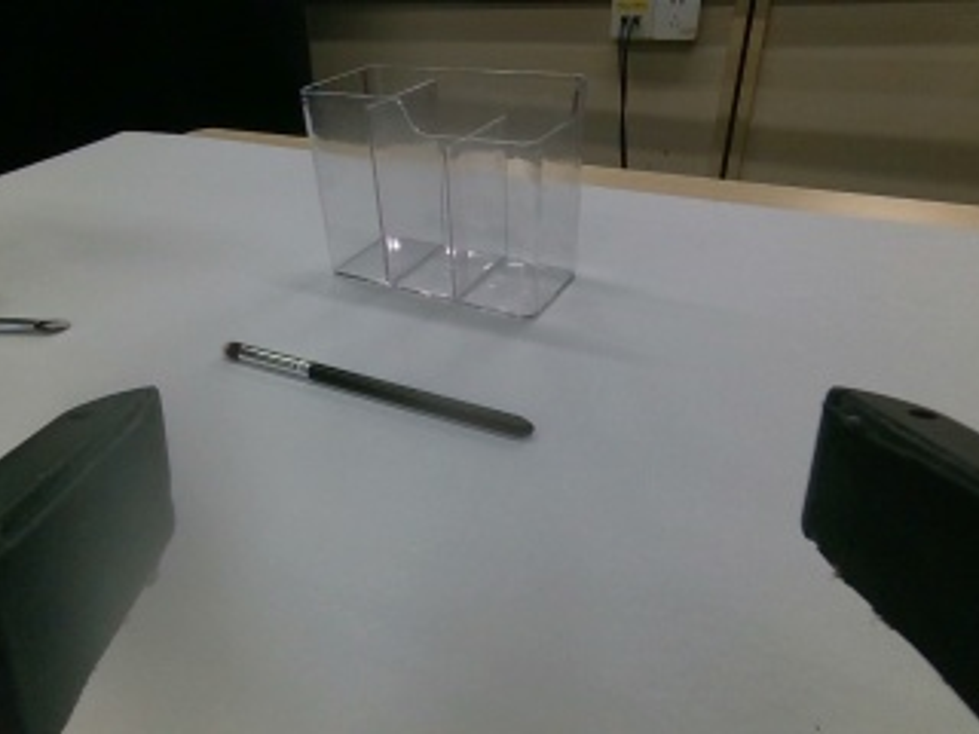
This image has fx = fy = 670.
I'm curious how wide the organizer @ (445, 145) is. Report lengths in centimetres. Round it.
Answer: 13 centimetres
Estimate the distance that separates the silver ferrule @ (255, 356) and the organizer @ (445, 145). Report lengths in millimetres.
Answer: 128 millimetres
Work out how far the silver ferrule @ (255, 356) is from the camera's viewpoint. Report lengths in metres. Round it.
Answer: 0.31 metres
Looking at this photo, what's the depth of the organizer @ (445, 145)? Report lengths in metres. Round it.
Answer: 0.29 metres
